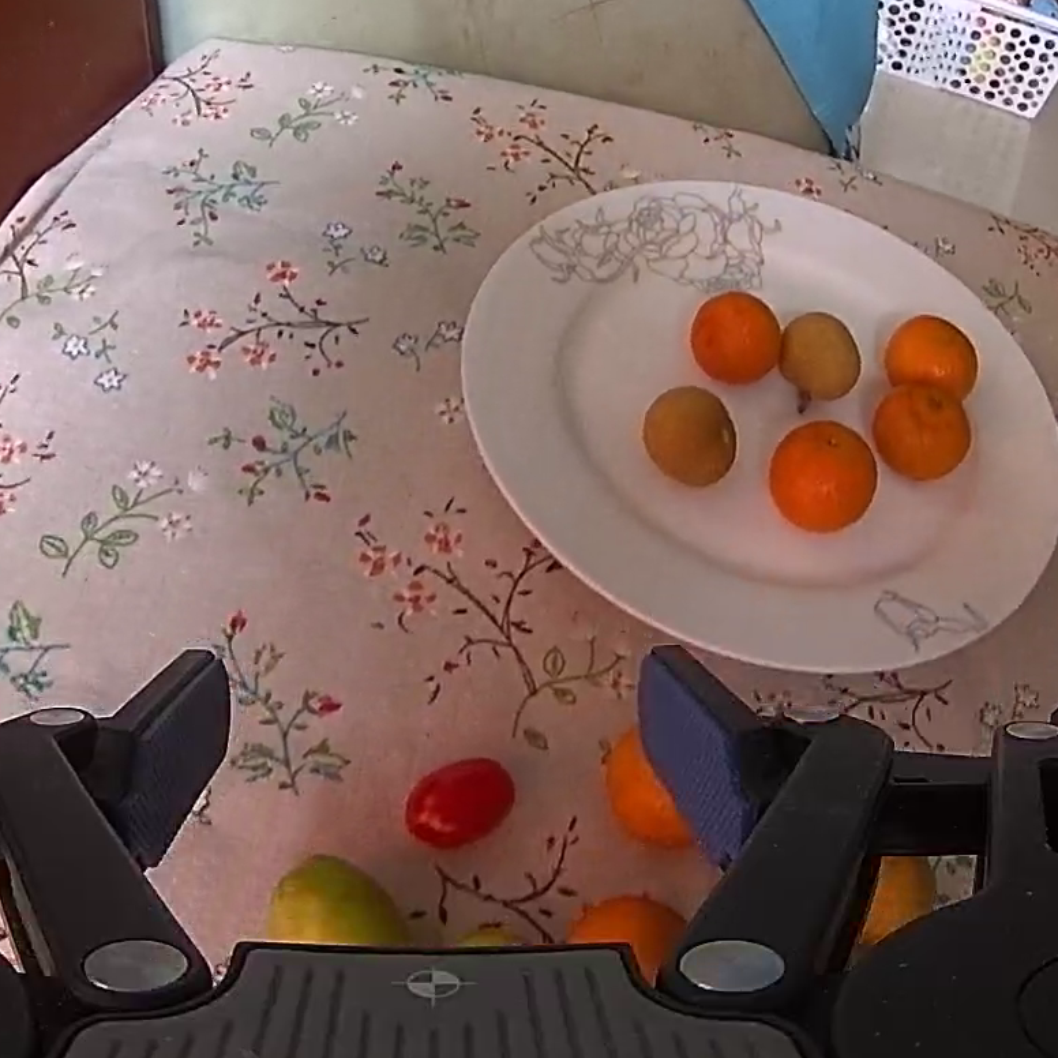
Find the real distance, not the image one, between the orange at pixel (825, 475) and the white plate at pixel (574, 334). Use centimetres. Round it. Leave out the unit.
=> 10
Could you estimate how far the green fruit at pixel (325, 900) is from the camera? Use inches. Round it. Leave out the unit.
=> 8
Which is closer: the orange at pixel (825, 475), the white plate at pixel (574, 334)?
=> orange
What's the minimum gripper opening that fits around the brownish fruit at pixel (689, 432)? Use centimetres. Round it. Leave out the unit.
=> 3
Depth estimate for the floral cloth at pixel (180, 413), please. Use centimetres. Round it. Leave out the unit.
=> 31
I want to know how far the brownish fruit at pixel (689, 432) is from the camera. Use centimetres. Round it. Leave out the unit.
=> 28
